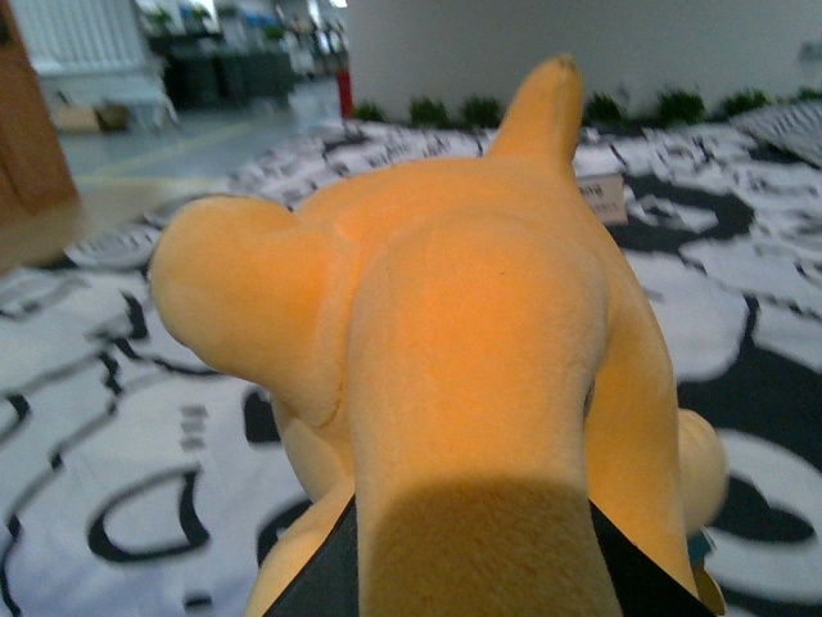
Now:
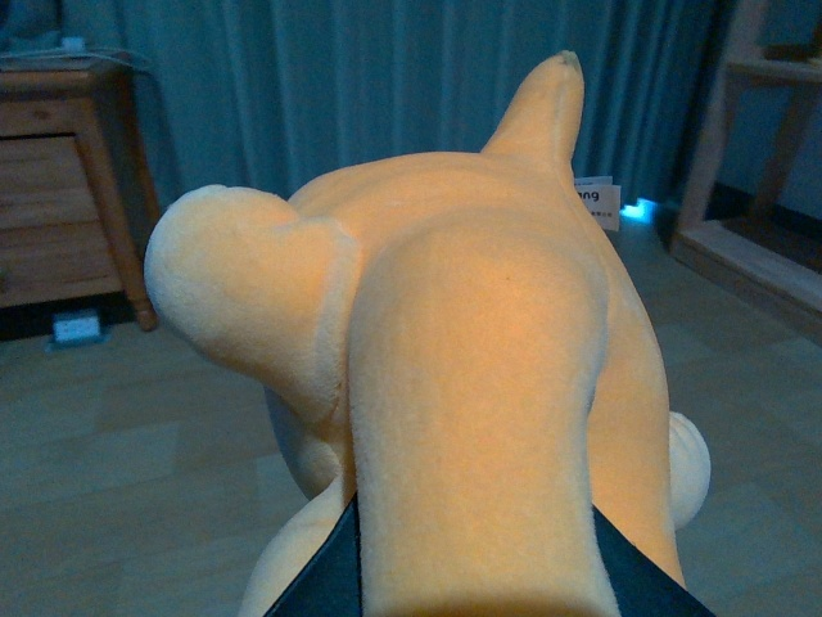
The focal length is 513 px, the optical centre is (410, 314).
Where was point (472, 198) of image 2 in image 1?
moved
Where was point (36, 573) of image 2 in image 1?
out of view
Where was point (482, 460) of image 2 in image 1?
moved
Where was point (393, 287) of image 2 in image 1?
moved
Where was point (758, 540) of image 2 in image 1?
out of view
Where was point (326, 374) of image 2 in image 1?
moved
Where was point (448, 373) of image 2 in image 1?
moved
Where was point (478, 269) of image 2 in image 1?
moved
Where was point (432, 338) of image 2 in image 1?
moved
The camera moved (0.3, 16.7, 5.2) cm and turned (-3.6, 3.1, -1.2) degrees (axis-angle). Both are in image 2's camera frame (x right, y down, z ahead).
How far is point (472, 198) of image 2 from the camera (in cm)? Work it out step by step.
Same point in image 1: it moved, so can't triangulate
Depth ≈ 10.9 cm
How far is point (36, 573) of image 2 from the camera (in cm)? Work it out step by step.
Same point in image 1: out of view, so can't triangulate
Depth ≈ 66.4 cm
